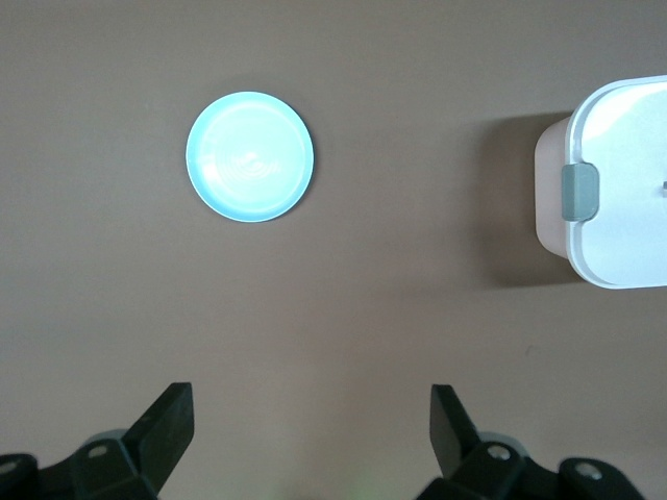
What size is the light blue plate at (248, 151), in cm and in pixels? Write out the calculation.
Real size ≈ 18.5 cm
Opposite edges: (249, 92), (249, 221)
Size in the image = 221 - 92 = 129 px
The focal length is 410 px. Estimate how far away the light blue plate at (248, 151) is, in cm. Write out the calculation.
Depth = focal length × real size / size in the image = 410 × 18.5 / 129 = 58.8 cm
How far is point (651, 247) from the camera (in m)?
0.470
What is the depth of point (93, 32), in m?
0.576
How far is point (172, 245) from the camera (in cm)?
62.4
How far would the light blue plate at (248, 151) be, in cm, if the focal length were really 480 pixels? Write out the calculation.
Depth = focal length × real size / size in the image = 480 × 18.5 / 129 = 68.8 cm
